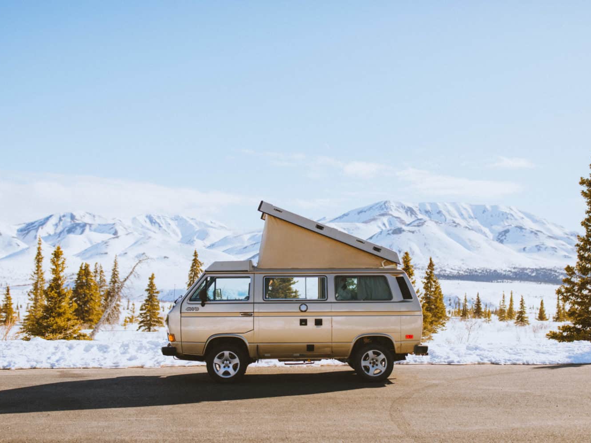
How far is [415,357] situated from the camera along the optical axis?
1356 cm

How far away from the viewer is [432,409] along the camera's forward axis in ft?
27.0

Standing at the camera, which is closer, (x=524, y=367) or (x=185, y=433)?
(x=185, y=433)

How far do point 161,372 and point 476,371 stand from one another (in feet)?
25.0

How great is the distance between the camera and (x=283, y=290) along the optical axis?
34.0 feet

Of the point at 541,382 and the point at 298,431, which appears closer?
the point at 298,431

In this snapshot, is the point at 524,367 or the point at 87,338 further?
the point at 87,338

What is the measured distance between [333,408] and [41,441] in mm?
4405

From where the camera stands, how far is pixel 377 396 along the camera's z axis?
9.21 m

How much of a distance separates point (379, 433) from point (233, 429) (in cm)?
212

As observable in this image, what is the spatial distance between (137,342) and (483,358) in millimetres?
10144

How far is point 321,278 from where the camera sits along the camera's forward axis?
10.4 metres

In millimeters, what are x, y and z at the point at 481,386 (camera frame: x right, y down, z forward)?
(3833, 3421, 10030)

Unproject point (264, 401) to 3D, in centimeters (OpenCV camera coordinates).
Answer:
(-55, 325, 883)

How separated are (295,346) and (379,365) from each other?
1.87 metres

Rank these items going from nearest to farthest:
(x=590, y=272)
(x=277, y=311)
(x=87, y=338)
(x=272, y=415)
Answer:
(x=272, y=415) < (x=277, y=311) < (x=590, y=272) < (x=87, y=338)

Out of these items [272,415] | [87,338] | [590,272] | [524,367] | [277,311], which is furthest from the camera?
[87,338]

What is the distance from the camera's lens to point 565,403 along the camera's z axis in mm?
8683

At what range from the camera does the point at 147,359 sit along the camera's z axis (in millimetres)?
13168

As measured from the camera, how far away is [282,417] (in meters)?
7.78

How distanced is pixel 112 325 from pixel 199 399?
43683 millimetres

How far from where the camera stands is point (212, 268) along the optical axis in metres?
10.4

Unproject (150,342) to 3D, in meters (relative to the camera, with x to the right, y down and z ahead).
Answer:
(-4.45, 3.73, 15.16)
